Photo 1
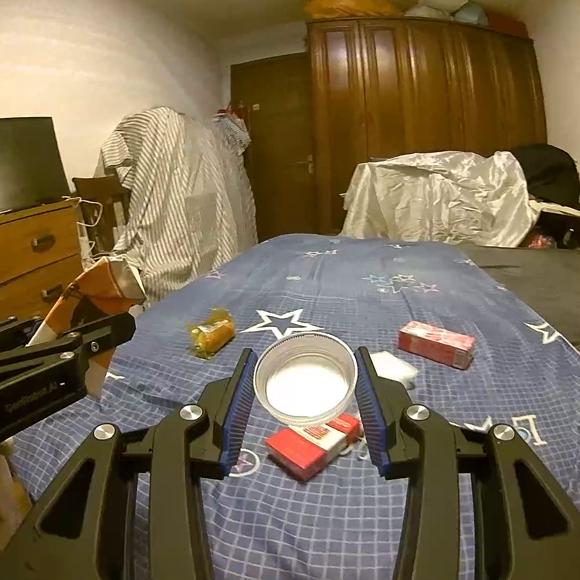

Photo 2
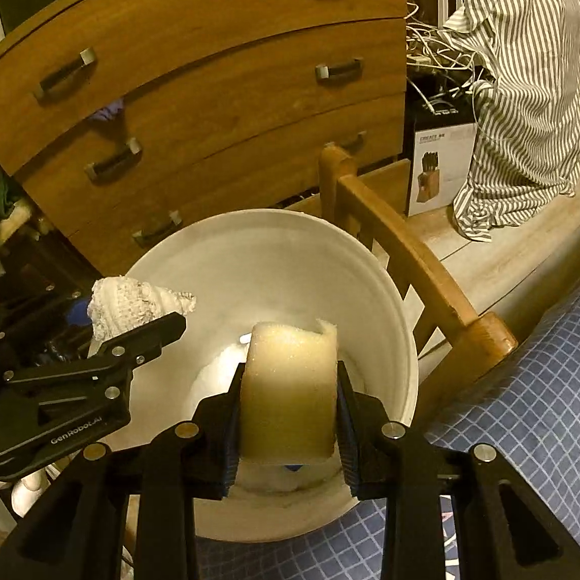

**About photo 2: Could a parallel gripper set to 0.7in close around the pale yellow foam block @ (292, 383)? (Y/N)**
N.

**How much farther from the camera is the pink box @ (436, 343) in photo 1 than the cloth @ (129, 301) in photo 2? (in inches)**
10.7

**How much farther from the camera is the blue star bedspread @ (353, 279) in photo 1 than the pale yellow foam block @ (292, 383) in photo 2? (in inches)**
28.0

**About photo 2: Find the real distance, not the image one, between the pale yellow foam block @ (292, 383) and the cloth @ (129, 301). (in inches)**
4.4

